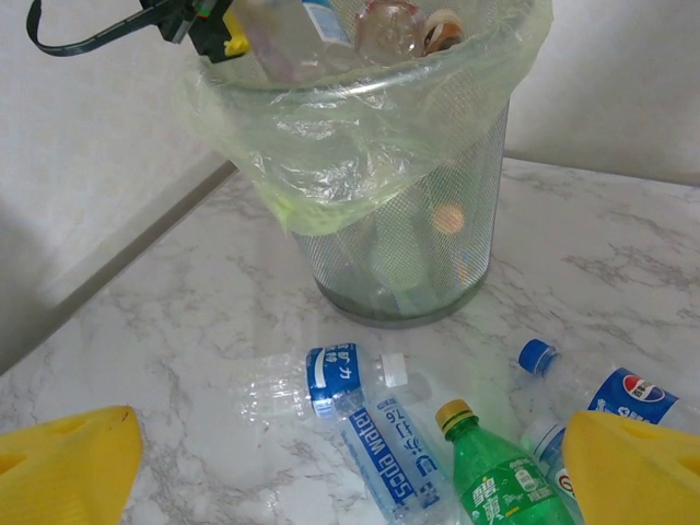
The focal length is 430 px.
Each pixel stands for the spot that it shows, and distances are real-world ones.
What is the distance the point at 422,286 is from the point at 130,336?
0.380 meters

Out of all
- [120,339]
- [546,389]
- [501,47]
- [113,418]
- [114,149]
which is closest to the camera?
[113,418]

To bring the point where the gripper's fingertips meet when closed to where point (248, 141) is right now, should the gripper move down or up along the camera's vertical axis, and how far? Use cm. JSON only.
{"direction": "up", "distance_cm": 11.8}

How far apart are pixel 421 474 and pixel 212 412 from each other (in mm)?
237

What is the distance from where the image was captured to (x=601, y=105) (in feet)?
1.742

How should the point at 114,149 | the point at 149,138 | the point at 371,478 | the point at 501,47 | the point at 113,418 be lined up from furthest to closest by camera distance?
the point at 149,138 → the point at 114,149 → the point at 371,478 → the point at 501,47 → the point at 113,418

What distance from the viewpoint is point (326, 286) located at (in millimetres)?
464

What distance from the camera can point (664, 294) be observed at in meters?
0.426

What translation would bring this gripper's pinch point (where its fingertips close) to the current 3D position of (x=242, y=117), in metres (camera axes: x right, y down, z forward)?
(-0.069, -0.131, 0.181)

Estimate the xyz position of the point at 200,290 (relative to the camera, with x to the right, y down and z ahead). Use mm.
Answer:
(-200, 33, 577)

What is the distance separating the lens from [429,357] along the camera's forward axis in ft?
1.430

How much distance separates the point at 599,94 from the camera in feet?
1.715

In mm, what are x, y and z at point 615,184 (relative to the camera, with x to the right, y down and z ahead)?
(339, -104, 545)

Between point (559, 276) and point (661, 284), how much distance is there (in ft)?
0.311

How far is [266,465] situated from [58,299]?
0.461 m

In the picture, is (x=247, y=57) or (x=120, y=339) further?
(x=120, y=339)

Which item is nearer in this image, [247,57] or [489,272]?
[247,57]

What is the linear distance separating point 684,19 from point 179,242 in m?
0.675

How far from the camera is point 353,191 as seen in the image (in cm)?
30.9

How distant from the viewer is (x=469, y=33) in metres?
0.385

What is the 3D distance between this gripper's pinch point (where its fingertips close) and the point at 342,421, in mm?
277

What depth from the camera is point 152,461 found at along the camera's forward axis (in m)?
0.423

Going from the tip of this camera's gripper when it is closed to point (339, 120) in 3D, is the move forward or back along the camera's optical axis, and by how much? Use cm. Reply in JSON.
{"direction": "forward", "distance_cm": 17.1}

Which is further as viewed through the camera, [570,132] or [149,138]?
[149,138]

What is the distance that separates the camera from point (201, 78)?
28.8cm

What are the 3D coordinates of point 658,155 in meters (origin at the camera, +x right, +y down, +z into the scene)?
(0.390, -0.139, 0.537)

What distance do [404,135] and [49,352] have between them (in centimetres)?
54.8
